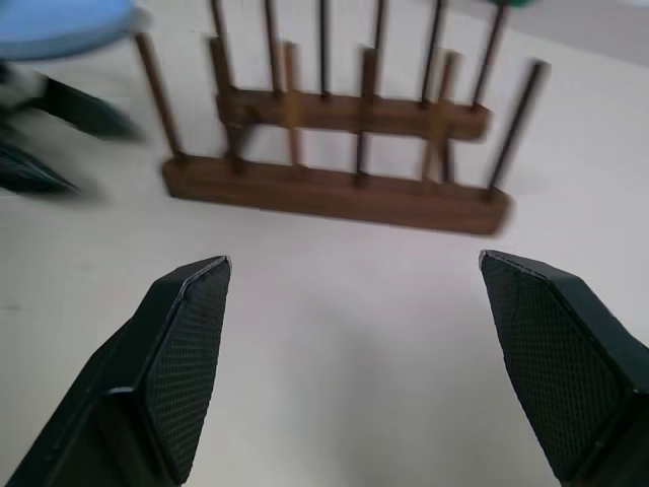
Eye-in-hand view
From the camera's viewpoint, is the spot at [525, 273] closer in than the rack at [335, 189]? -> yes
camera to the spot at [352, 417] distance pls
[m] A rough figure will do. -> roughly 0.16 m
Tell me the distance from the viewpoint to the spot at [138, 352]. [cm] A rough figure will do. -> roughly 6 cm
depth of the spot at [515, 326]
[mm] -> roughly 84 mm
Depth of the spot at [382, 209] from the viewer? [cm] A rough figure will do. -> roughly 23 cm
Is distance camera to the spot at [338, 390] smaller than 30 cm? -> yes
